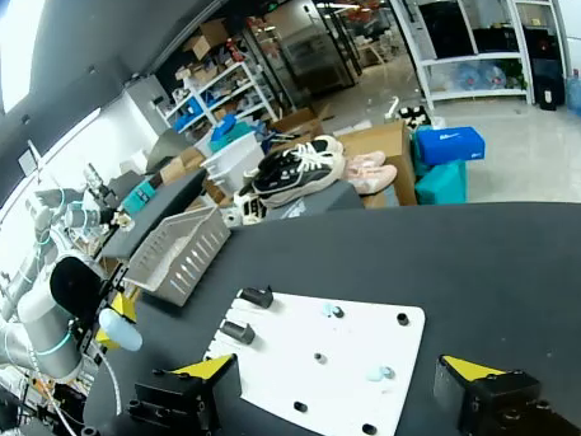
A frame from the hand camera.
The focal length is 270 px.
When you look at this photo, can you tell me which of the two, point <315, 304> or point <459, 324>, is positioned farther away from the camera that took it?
Point <315, 304> lies farther out.
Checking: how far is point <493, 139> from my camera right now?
161.0 centimeters or so.
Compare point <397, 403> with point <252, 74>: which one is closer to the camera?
The nearer one is point <397, 403>.
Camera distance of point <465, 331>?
Around 20.8 centimeters.
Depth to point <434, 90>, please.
Its depth is about 251.6 centimeters.
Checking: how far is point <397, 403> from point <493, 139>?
Estimated: 221.0 centimeters.
